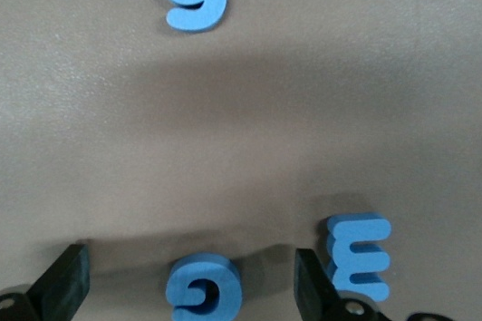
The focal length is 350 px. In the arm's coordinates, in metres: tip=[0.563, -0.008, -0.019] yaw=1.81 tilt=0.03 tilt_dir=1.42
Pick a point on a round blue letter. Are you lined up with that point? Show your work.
Round blue letter: pixel (205, 293)
Spot straight below the gripper: (191, 264)
Error right in the image ~ 0.005 m
Error up in the image ~ -0.003 m
Image right, in the arm's axes = (cos(yaw), sin(yaw)) = (cos(1.81), sin(1.81)) = (-0.237, 0.972)
Image up, in the arm's axes = (-sin(yaw), cos(yaw)) = (-0.972, -0.237)
Move = error right * image right + error up * image up = 0.005 * (-0.237, 0.972) + (-0.003) * (-0.972, -0.237) = (0.002, 0.006) m
Goal = tip + move = (0.563, -0.008) + (0.002, 0.006) = (0.565, -0.002) m
Length of the move = sqrt(0.002**2 + 0.006**2) = 0.006 m
Lined up (within 0.02 m)? 0.006 < 0.02, so yes
